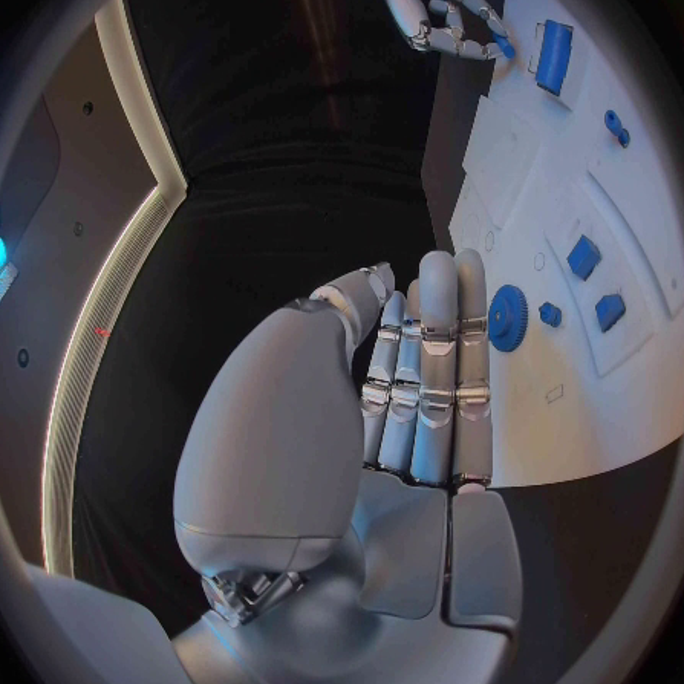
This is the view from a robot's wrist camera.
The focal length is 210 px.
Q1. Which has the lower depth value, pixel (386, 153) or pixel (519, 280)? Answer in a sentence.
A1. It looks like pixel (519, 280) is nearer.

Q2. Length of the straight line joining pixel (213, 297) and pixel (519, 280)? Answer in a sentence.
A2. The distance is about 106.8 cm.

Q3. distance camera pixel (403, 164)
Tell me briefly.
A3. Roughly 98.2 cm.

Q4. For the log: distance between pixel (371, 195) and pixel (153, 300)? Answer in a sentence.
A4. It comes to 133.7 cm.

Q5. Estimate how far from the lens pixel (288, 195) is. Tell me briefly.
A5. Depth: 103.9 cm.

